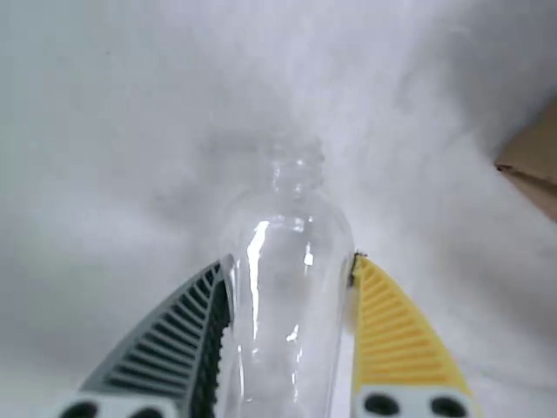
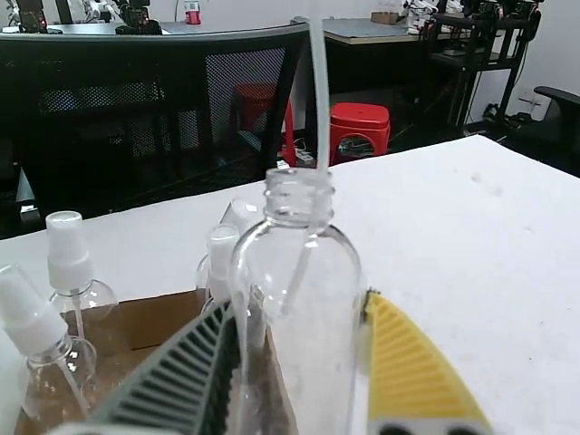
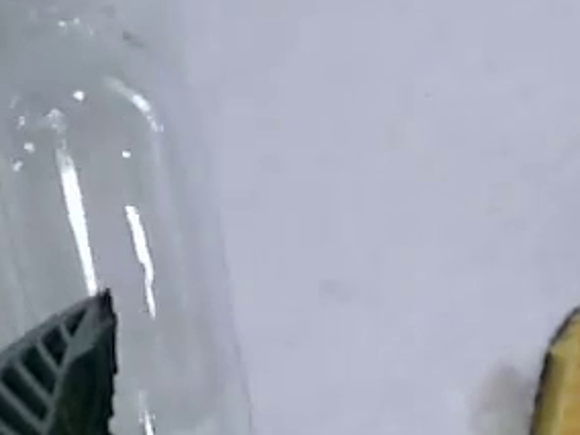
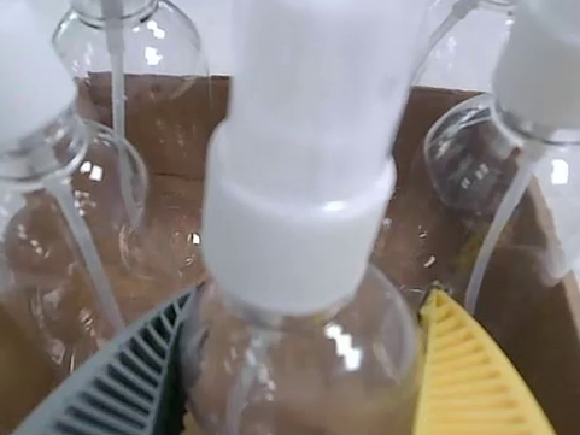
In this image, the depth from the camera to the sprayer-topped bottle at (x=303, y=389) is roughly 8.5 centimeters.
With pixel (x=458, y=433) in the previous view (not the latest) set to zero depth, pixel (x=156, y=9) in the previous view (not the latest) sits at -5.1 centimeters.
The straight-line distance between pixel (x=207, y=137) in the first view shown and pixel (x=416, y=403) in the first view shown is 8.4 centimeters.
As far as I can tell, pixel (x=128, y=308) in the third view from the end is 33.0 centimeters from the camera.
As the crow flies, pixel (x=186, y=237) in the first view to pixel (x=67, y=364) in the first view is 7.6 centimeters.
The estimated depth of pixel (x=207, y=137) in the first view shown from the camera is 11.4 centimeters.
